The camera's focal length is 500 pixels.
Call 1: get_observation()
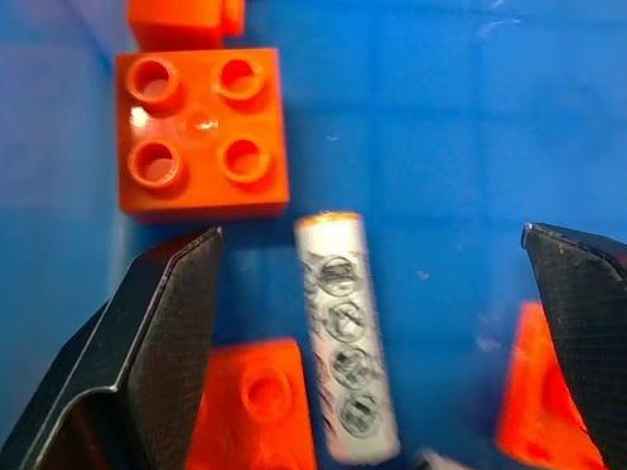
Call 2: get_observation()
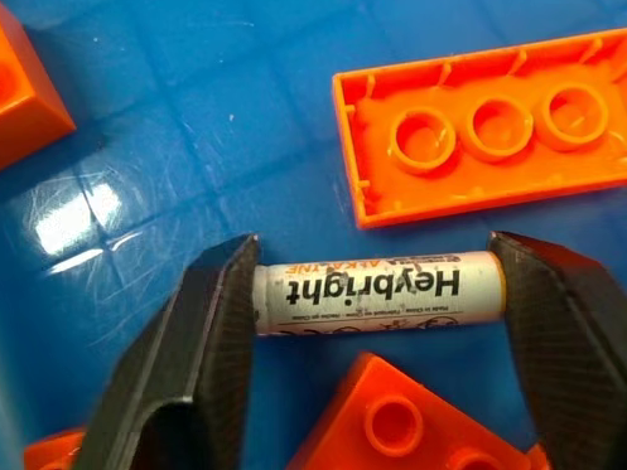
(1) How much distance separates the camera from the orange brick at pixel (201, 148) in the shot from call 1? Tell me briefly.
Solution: Estimated at 3.6 in.
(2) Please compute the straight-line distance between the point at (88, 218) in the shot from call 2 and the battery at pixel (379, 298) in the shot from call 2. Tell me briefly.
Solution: ~2.6 in
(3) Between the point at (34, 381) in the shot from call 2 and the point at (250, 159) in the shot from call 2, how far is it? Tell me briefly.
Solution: About 2.6 in.
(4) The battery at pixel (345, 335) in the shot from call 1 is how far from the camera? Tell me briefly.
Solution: About 3.9 in.
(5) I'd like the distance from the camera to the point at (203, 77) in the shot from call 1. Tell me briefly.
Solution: Maybe 3.7 in.
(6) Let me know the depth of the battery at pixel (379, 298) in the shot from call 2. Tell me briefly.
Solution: It's roughly 3.8 in from the lens.
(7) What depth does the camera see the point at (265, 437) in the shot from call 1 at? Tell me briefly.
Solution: It's roughly 3.7 in from the lens.
